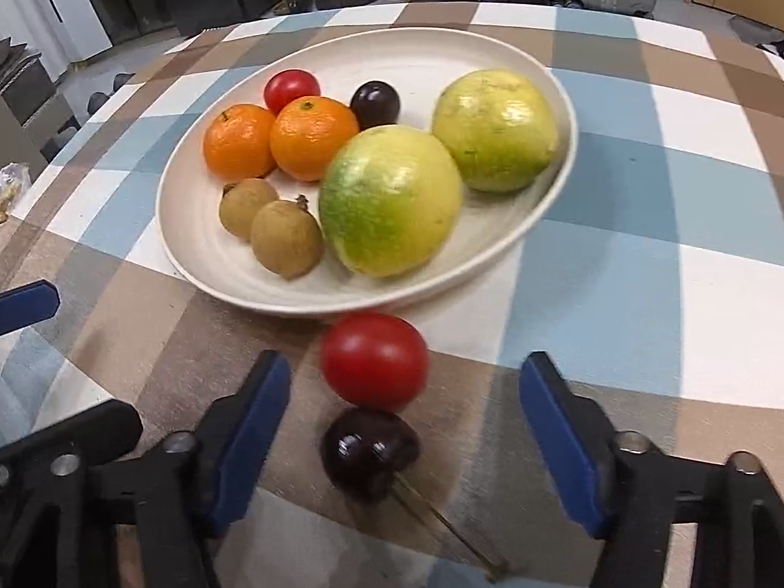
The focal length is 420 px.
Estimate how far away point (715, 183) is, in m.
0.161
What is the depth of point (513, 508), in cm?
10.3
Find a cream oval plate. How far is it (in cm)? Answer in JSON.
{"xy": [419, 63], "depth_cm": 23.9}
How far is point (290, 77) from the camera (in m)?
0.210
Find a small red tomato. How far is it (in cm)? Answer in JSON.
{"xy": [373, 355], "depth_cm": 11.2}
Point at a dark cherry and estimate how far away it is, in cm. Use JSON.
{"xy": [366, 448], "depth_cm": 10.1}
